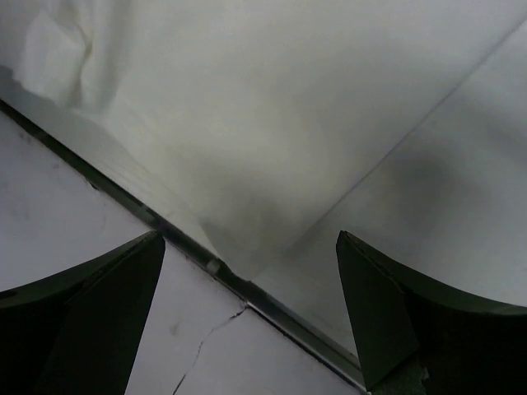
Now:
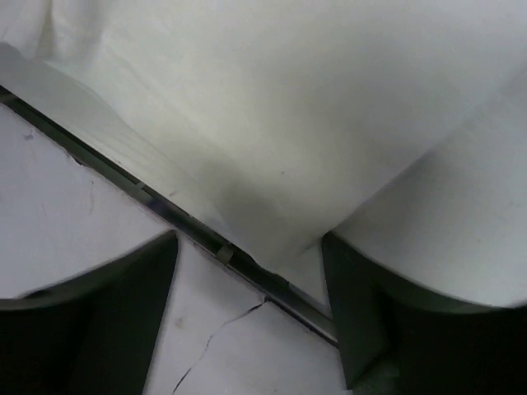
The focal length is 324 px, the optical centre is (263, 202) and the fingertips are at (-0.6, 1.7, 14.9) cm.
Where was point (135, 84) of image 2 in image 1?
[140, 128]
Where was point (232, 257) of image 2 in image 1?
[219, 270]
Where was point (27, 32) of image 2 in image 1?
[61, 89]
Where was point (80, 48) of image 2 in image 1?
[100, 102]
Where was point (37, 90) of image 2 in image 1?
[65, 129]
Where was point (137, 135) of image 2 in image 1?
[141, 166]
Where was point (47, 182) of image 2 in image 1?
[68, 203]
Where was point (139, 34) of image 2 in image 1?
[144, 92]
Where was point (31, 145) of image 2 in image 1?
[57, 173]
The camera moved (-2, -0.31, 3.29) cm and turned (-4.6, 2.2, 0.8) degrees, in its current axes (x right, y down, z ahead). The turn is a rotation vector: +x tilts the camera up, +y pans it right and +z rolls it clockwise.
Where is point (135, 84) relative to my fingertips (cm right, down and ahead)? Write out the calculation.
Same point in image 1: (140, 128)
Lens distortion: small, but the shift is too small to rely on once the turn is undone
Depth by eye: about 14.4 cm
Right of the camera = (x - centre x) * depth / focal length = (135 - 263) * 14.4 / 324 = -5.7 cm
Down from the camera = (y - centre y) * depth / focal length = (84 - 202) * 14.4 / 324 = -5.2 cm
From the fingertips = (right, down, depth) - fingertips = (-5.7, -5.2, 14.4) - (-0.6, 1.7, 14.9) = (-5.1, -6.9, -0.5) cm
Between the fingers? no
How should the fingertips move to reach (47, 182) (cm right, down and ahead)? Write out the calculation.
Same point in image 1: (68, 203)
Lens distortion: small
Without the rotation = (68, 203) rotated by (4.6, -2.2, -0.8) degrees = (50, 180)
Parallax in x = 50 - 47 = 3 px, too small to triangulate
Depth by eye: about 20.0 cm
Right of the camera: about -13.6 cm
Down from the camera: about -1.3 cm
From the fingertips = (right, down, depth) - fingertips = (-13.6, -1.3, 20.0) - (-0.6, 1.7, 14.9) = (-13.0, -3.0, 5.1) cm
Between the fingers? no
